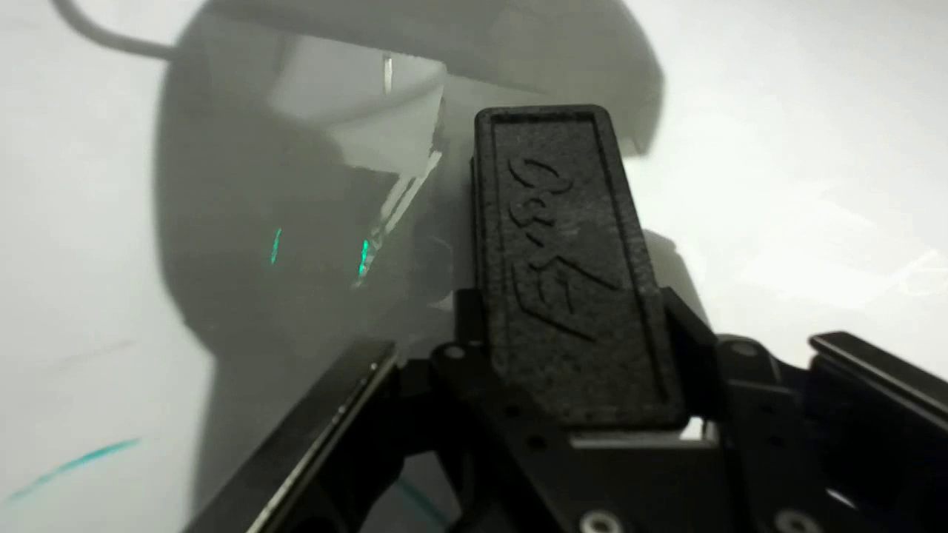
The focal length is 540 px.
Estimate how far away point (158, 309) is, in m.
0.167
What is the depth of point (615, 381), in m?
0.135
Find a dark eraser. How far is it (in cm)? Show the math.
Pixel: (563, 207)
Edge pixels: (483, 293), (648, 252)
Apparent size = sqrt((648 - 483)^2 + (293 - 252)^2) = 170 px
True size ≈ 4.9 cm
Depth = focal length * true size / apparent size = 540 * 4.9 / 170 = 15.6 cm
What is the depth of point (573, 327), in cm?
14.1
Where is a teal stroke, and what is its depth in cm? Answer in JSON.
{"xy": [93, 456], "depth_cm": 14.6}
